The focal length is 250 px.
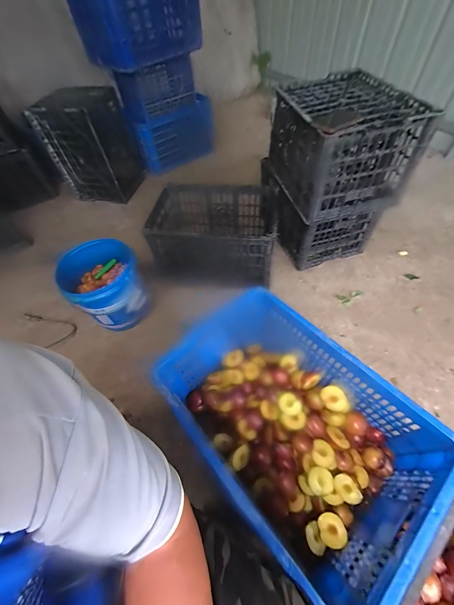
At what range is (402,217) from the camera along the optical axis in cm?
133.8

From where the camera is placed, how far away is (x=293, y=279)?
43.61 inches

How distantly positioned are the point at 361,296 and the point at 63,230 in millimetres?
1715

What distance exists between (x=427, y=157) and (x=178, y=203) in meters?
1.835

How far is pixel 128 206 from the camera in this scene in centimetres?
146.0

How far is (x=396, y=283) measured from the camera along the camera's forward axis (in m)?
1.049

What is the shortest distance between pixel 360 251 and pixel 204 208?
29.80 inches

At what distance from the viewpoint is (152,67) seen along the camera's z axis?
1.011 meters

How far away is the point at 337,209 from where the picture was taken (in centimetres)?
87.3

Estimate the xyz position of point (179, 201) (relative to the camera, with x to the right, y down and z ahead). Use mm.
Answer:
(-212, -451, 1110)

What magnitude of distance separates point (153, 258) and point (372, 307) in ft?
4.589

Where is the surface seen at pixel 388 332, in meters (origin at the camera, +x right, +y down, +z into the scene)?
(0.601, 0.111, 0.921)

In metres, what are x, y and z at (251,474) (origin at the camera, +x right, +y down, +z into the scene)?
(0.064, 0.450, 0.647)

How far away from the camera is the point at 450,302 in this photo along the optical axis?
1.003 meters

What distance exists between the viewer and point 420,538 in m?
0.386

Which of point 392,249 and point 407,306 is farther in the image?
point 392,249

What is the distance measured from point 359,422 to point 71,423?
65.8 centimetres

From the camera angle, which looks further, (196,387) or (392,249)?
(392,249)

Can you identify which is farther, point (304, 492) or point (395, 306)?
point (395, 306)

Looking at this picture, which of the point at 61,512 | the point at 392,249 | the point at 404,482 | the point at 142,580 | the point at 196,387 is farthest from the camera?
the point at 392,249

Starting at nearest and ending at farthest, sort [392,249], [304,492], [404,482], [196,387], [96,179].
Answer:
[404,482] → [304,492] → [196,387] → [392,249] → [96,179]

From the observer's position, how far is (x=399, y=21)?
163.6 centimetres

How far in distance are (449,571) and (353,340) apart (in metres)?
0.588
